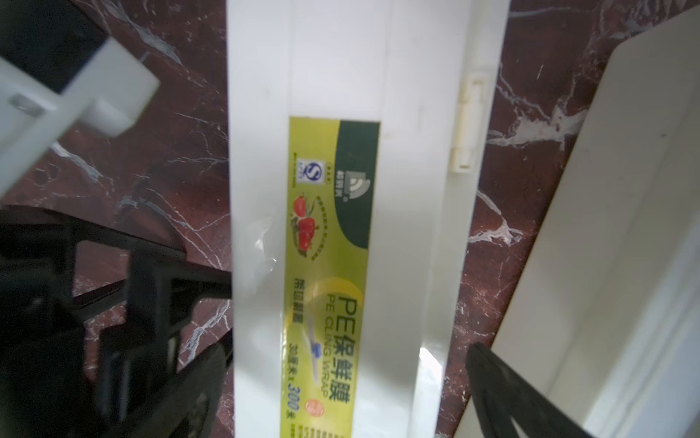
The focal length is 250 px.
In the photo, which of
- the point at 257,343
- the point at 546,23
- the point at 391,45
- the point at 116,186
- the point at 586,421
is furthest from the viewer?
the point at 116,186

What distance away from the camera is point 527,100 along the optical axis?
0.518 feet

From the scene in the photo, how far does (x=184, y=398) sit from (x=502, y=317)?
0.664 feet

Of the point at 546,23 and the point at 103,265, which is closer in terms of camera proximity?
the point at 546,23

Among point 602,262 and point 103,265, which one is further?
point 103,265

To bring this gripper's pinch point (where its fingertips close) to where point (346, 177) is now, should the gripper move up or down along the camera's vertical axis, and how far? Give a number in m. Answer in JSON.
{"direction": "up", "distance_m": 0.062}

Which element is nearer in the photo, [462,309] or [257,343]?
[257,343]

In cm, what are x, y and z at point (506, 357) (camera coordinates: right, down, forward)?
(11.2, 9.1, 16.8)

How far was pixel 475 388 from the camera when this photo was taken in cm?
8.9

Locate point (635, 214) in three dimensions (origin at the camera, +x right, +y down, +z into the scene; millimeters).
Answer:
(134, -1, 113)

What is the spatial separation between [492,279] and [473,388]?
0.109 m

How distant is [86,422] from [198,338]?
140 mm

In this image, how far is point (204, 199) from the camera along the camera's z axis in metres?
0.183

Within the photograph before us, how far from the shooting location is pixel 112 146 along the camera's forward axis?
0.593 ft

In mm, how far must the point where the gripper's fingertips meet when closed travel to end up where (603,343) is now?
119

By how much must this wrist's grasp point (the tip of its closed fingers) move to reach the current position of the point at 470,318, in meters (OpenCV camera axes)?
(0.095, 0.022, 0.092)

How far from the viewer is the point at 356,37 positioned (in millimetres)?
70

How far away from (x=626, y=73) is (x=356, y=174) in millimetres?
174

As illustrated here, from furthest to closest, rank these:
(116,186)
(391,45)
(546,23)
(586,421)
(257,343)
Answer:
(116,186) > (546,23) > (586,421) > (257,343) > (391,45)

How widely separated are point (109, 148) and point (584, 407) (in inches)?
12.57

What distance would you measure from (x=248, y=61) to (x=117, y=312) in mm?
239

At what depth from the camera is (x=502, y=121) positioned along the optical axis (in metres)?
0.161

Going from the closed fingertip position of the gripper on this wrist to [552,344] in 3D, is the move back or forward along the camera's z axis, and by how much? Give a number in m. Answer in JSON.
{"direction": "forward", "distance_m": 0.042}

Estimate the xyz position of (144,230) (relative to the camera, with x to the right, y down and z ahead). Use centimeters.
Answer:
(-15.5, 1.1, 19.1)

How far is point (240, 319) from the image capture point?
0.296ft

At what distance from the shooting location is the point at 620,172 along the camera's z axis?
0.124 metres

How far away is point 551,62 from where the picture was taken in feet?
0.503
